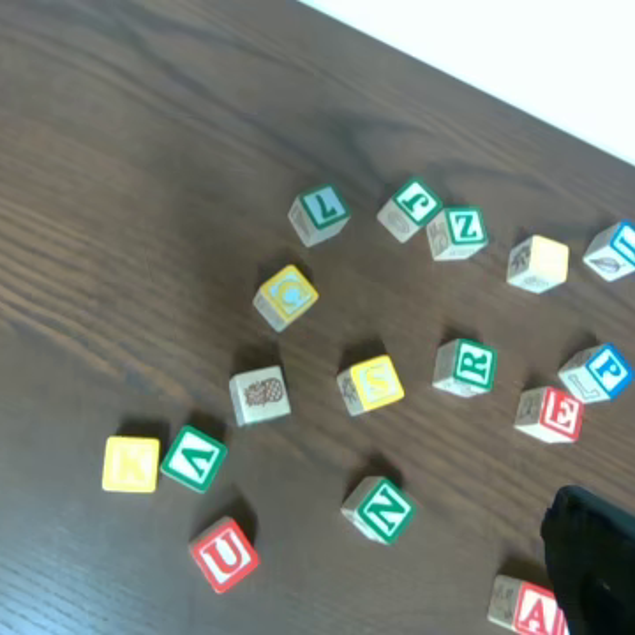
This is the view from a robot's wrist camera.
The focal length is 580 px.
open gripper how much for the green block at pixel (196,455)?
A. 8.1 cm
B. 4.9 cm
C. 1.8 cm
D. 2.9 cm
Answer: D
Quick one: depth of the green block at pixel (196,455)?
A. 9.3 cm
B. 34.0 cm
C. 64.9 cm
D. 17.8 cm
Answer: B
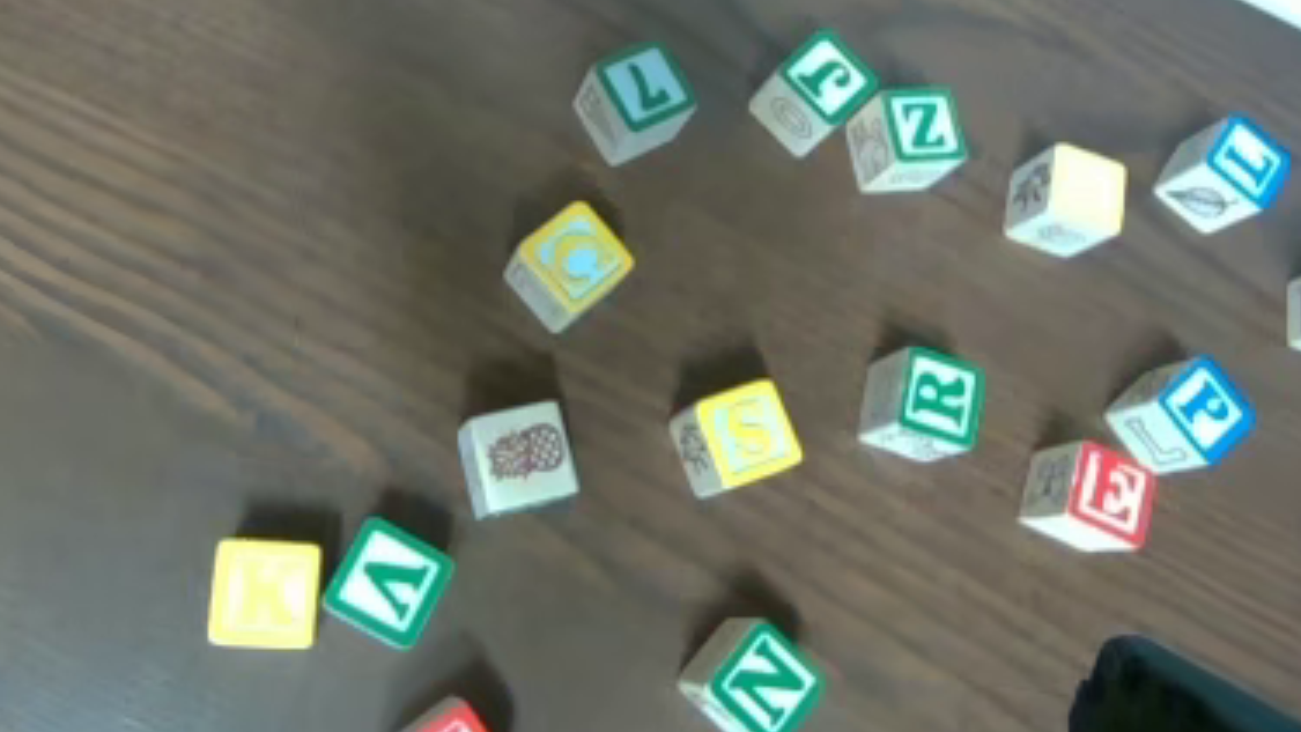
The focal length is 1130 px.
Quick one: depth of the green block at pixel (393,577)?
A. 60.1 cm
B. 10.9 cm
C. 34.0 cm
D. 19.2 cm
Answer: C
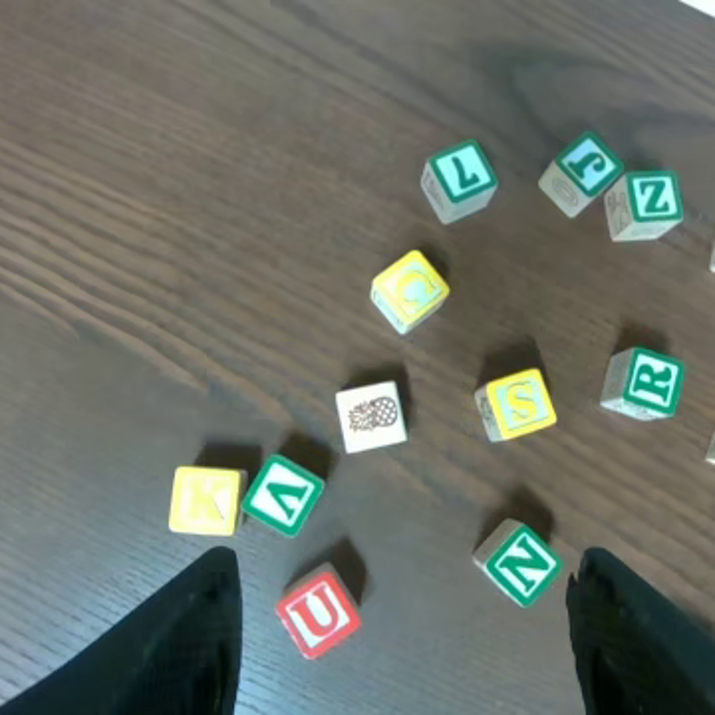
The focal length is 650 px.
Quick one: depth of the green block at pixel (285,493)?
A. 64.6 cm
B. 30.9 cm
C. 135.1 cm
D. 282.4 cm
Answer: B
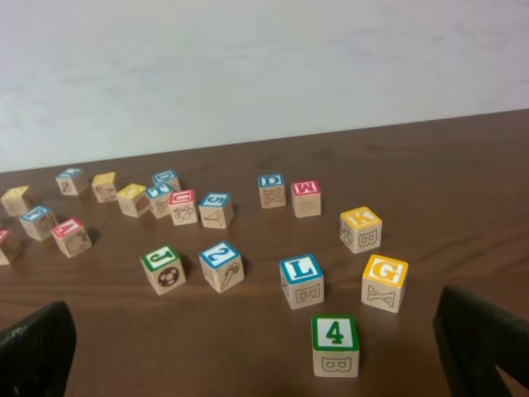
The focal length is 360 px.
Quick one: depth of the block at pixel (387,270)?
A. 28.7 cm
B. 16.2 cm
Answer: A
